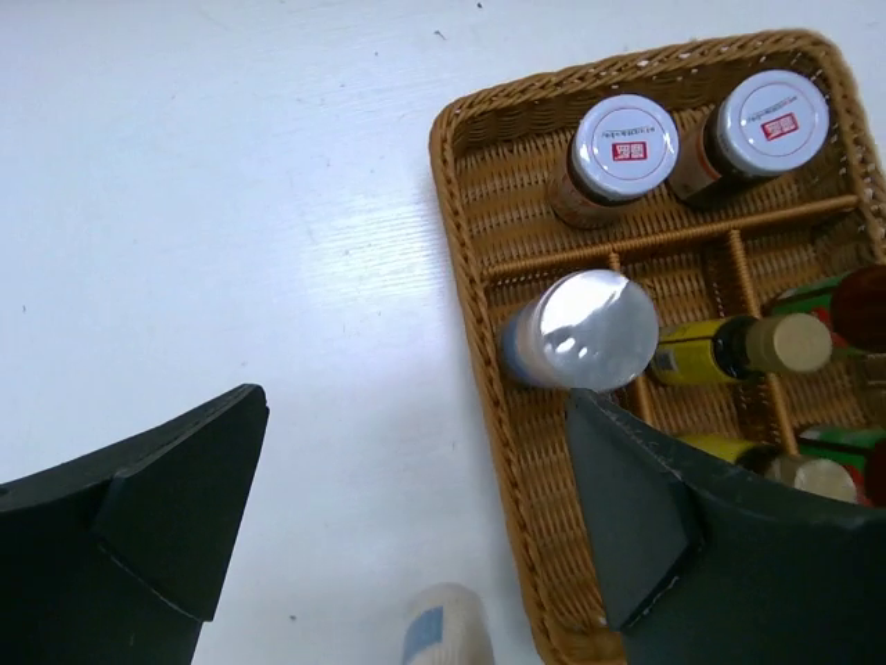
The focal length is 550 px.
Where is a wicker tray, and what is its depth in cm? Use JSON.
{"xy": [807, 227], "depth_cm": 40.6}
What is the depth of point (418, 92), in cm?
43.4
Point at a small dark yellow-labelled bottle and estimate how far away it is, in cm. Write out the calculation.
Pixel: (734, 349)
Edges: (736, 316), (743, 379)
Size in the image = √((743 - 736)² + (379 - 316)²) = 63 px
Physical size ≈ 3.5 cm
Depth = focal length · physical size / size in the image = 550 · 3.5 / 63 = 30.6 cm
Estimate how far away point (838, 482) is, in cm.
25.0
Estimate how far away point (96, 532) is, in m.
0.077
